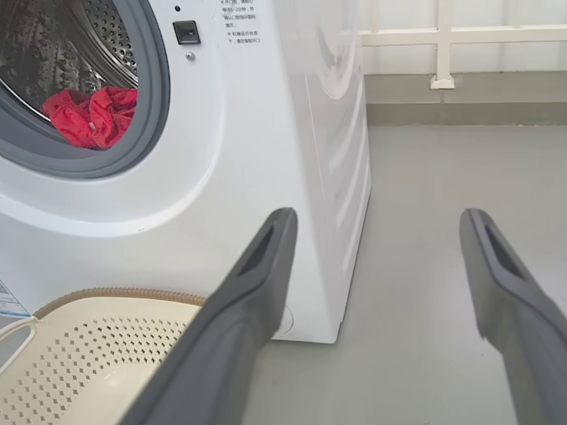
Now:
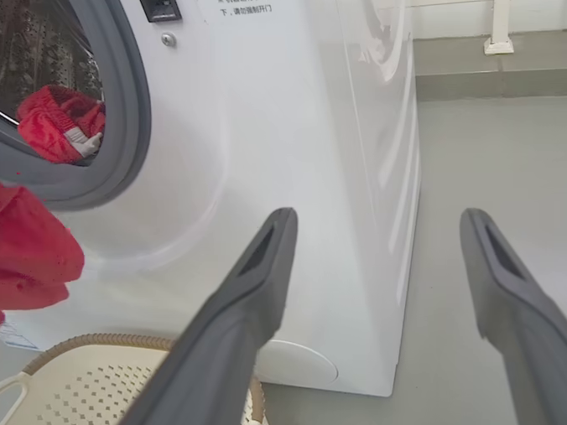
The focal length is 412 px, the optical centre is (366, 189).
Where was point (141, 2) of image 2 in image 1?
[175, 32]
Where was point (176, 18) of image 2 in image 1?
[197, 43]
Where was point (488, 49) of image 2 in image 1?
[433, 84]
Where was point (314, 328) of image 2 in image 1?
hidden
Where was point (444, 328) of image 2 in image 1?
[382, 299]
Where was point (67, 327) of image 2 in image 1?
[65, 291]
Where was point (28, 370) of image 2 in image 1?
[38, 315]
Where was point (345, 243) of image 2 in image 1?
[301, 202]
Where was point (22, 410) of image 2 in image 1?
[29, 350]
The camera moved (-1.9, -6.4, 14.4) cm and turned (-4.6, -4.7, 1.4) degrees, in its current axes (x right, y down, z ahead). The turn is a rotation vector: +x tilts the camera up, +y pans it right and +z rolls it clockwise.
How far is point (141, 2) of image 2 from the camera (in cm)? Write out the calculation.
Same point in image 1: (175, 32)
Lens distortion: small
Without the rotation = (175, 32) rotated by (4.6, 4.7, -1.4) degrees = (205, 3)
Parallax in x = 205 - 141 = 64 px
Pixels from centre = 205 - 366 = -161 px
Depth = (focal length * move right - pixels from centre * move ahead) / parallax = (412 * (-1.9) - (-161) * 14.4) / 64 = (-782.8 - (-2318.4)) / 64 = 1535.6 / 64 = 24.0 cm
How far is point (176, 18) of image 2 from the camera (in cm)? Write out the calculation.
Same point in image 1: (197, 43)
Lens distortion: small
Without the rotation = (197, 43) rotated by (4.6, 4.7, -1.4) degrees = (227, 14)
Parallax in x = 227 - 176 = 51 px
Pixels from centre = 227 - 366 = -139 px
Depth = (focal length * move right - pixels from centre * move ahead) / parallax = (412 * (-1.9) - (-139) * 14.4) / 51 = (-782.8 - (-2001.6)) / 51 = 1218.8 / 51 = 23.9 cm
